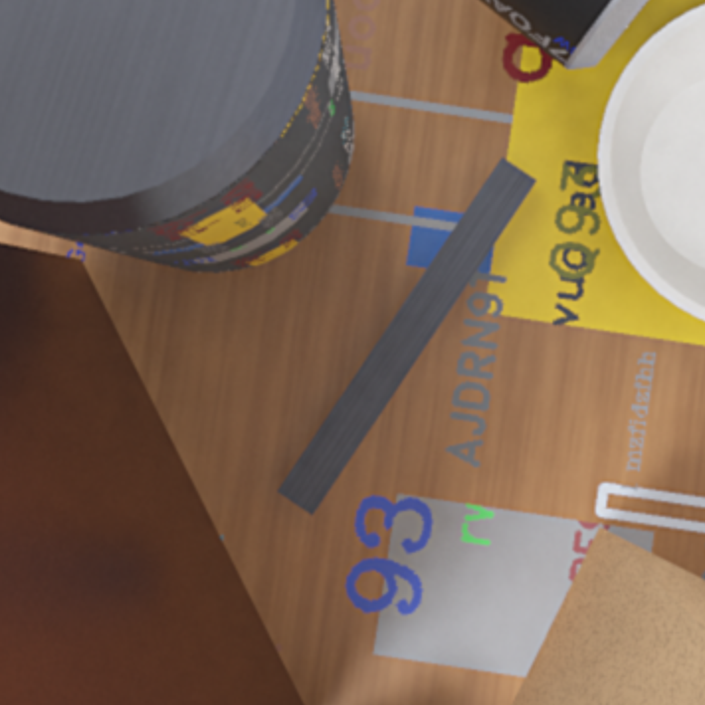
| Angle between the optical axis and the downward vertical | 2° |
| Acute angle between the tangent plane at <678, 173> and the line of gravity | 90° |
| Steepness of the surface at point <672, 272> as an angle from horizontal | 61° |
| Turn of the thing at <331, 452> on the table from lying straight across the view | 56° |
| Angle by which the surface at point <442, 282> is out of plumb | 90° |
